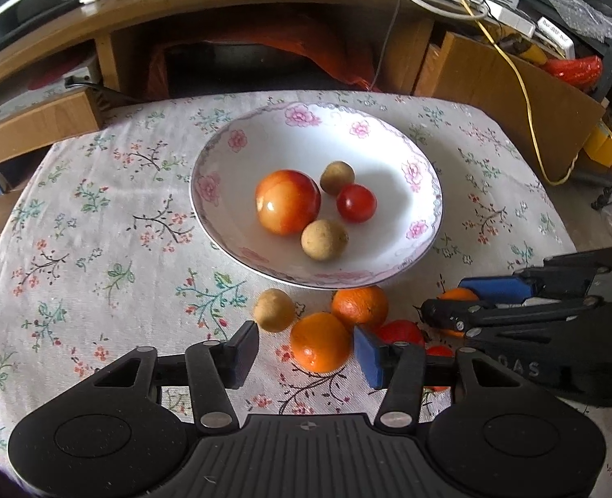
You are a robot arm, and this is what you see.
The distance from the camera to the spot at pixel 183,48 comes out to 31.3 centimeters.
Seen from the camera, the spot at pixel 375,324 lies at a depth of 16.7 centimeters.
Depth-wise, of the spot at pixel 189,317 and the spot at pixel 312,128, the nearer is the spot at pixel 189,317.
